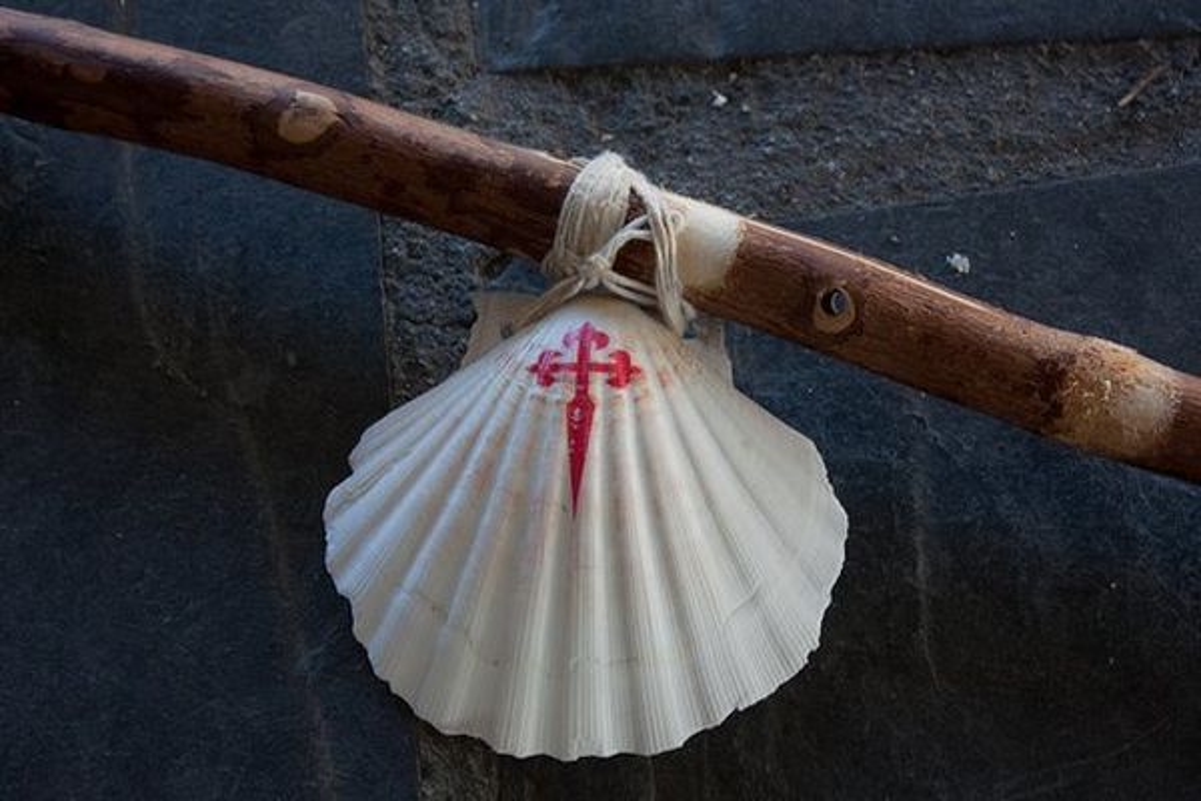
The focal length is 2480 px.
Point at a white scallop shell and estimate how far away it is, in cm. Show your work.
Location: (595, 573)
Edges: (327, 553), (843, 537)
Apparent span = sqrt((843 - 327)**2 + (553 - 537)**2) = 516 px
Real span ~ 11.5 cm
Depth = focal length * real span / apparent span = 2480 * 11.5 / 516 = 55.3 cm
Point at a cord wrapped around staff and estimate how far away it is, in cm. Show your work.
Location: (607, 239)
Edges: (587, 165), (677, 333)
Apparent span = sqrt((677 - 587)**2 + (333 - 165)**2) = 191 px
Real span ~ 4.2 cm
Depth = focal length * real span / apparent span = 2480 * 4.2 / 191 = 54.5 cm
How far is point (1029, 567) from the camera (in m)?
0.60
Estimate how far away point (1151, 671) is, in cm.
60.1
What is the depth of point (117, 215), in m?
0.61
